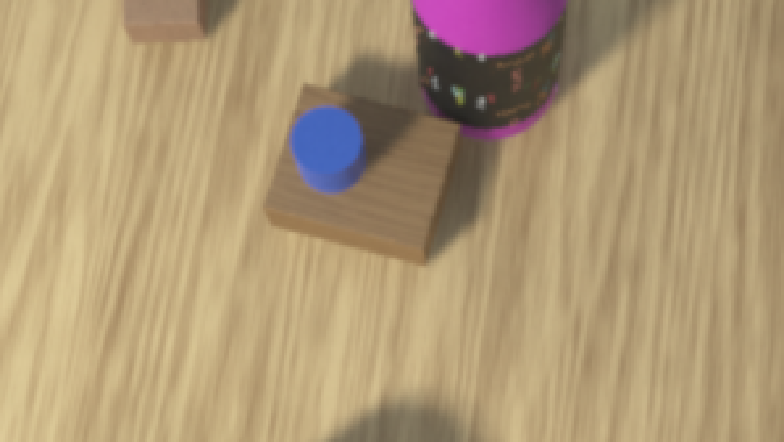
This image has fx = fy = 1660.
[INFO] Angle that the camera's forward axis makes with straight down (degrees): 15
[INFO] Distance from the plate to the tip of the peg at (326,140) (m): 0.028
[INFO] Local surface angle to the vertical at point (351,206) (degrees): 89
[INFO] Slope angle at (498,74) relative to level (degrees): 90
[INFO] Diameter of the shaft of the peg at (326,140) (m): 0.029
